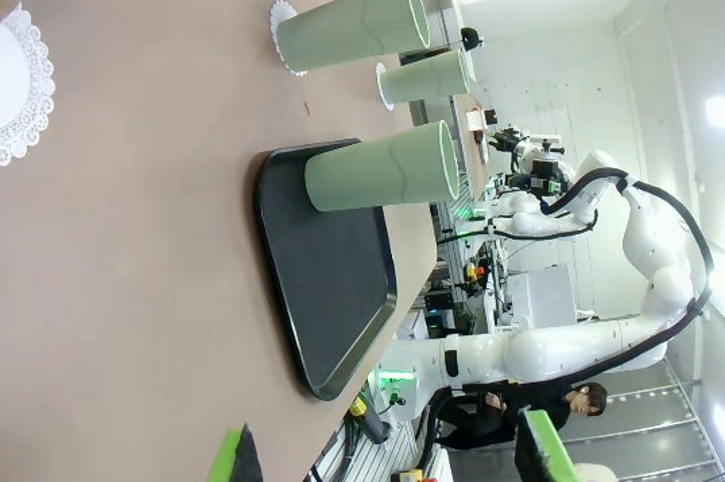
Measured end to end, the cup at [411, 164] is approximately 17 centimetres.
